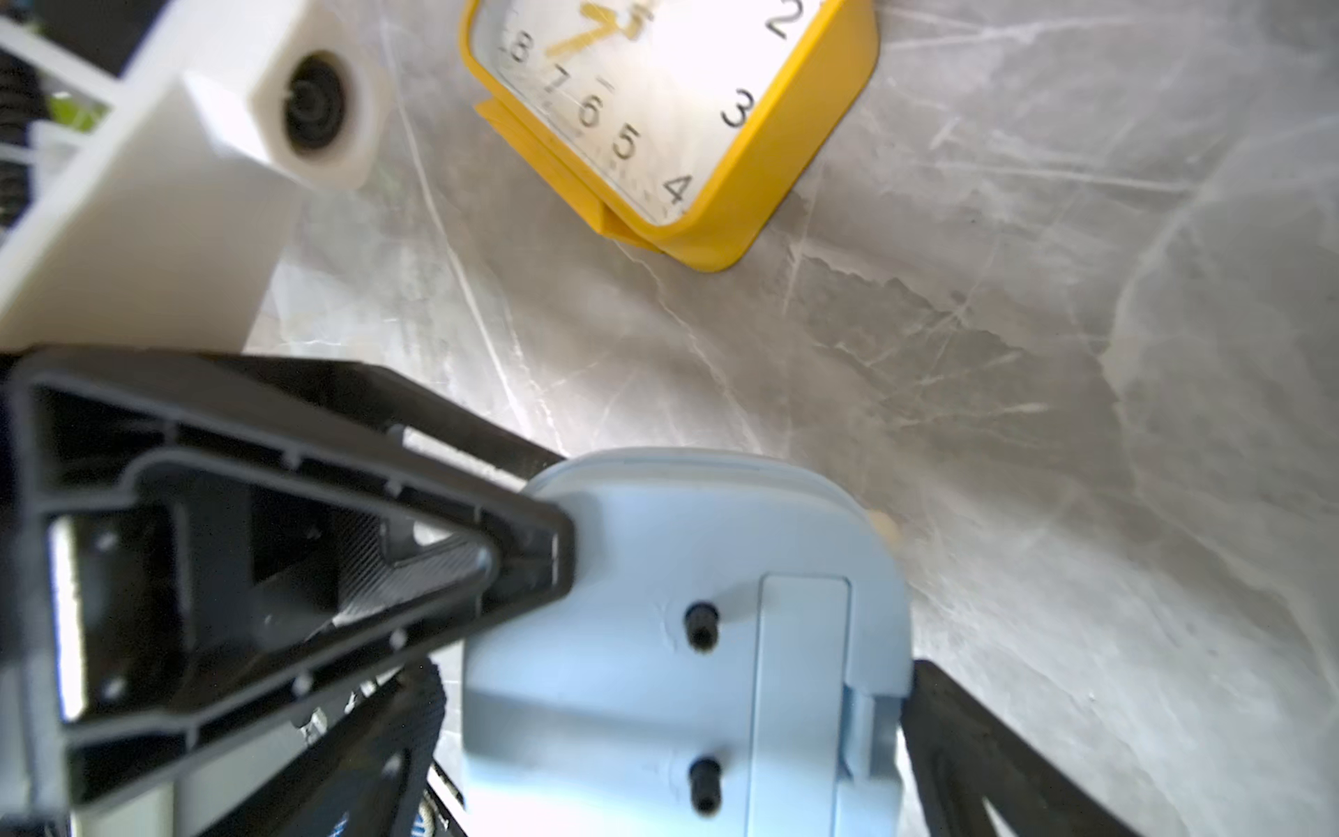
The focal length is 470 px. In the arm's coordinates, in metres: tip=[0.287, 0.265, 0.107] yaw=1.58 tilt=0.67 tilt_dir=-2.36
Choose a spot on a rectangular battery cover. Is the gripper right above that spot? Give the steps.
Rectangular battery cover: at (799, 697)
Spot straight below the gripper: (669, 685)
Gap right in the picture ≈ 0.025 m
Gap up in the picture ≈ 0.003 m
Picture right, in the arm's axes = (cos(yaw), sin(yaw)) = (cos(1.58), sin(1.58)) = (-0.009, 1.000)
Picture up, in the arm's axes = (-sin(yaw), cos(yaw)) = (-1.000, -0.009)
Move = gap right × picture right + gap up × picture up = 0.025 × (-0.009, 1.000) + 0.003 × (-1.000, -0.009) = (-0.003, 0.025) m
Goal = tip + move = (0.287, 0.265) + (-0.003, 0.025) = (0.284, 0.290) m
Length of the move = √((-0.003)² + 0.025²) = 0.025 m
Lined up (within 0.02 m)? 0.025 ≥ 0.02, so no
